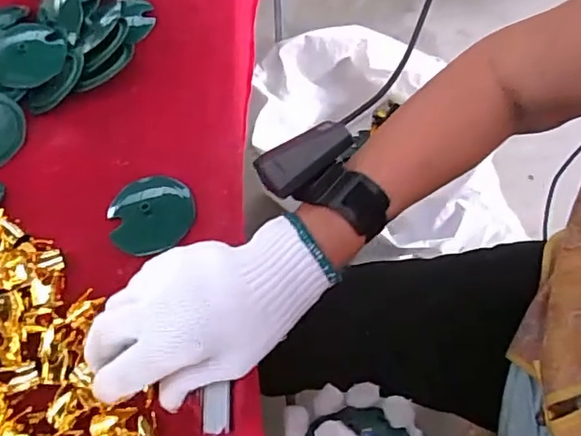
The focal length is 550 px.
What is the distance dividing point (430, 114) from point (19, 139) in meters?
0.382

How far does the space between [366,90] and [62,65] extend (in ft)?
2.046

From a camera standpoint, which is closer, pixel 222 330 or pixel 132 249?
pixel 222 330

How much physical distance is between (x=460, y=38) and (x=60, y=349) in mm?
1361

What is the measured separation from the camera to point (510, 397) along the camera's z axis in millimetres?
457

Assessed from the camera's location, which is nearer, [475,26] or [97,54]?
[97,54]

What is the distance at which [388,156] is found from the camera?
40.0cm

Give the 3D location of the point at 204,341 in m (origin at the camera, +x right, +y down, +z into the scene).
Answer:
(-0.055, 0.078, 0.350)

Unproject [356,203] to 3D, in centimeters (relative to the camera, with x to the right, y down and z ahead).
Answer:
(4.6, -1.0, 39.1)

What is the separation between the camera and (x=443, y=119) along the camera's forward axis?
1.313 feet

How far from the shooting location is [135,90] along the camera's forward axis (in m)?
0.535

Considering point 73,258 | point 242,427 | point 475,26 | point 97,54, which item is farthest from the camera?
point 475,26

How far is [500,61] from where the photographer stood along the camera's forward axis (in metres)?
0.396

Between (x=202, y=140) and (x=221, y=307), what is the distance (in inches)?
8.27

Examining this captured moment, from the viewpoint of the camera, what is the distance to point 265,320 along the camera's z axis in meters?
0.371

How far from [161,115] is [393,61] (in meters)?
0.463

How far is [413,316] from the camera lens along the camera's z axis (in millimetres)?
569

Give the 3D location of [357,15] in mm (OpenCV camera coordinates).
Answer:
(225, -684, 1873)

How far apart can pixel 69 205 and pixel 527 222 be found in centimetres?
105.6

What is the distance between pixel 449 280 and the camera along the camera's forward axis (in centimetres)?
56.2

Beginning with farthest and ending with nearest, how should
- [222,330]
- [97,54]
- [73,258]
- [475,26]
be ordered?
[475,26] → [97,54] → [73,258] → [222,330]

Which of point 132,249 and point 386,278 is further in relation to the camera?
point 386,278

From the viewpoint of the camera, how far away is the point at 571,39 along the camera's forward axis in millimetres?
371
